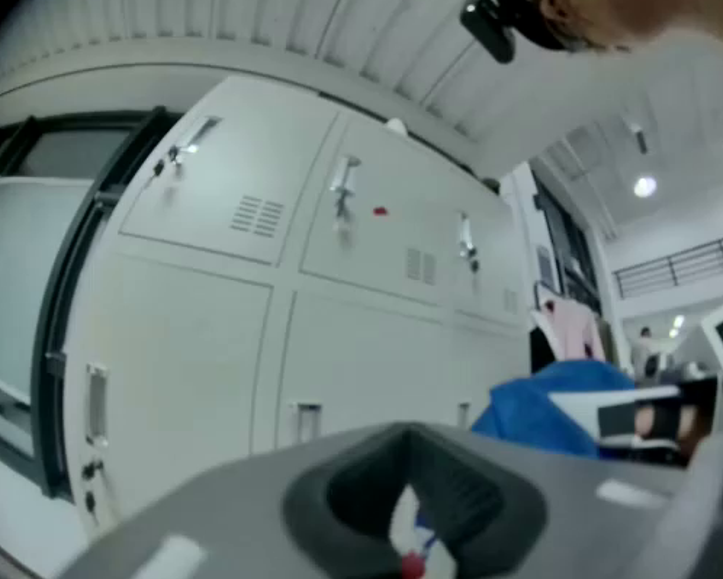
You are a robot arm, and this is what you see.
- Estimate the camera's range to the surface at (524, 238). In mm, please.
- Approximately 1503 mm.
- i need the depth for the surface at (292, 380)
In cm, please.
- I'd estimate 27.3 cm.
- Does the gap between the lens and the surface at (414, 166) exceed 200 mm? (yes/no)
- yes
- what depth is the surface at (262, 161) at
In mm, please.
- I'd say 354 mm.
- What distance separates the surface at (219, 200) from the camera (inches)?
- Estimated at 12.2 in.
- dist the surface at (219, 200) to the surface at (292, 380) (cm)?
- It comes to 28.5 cm.
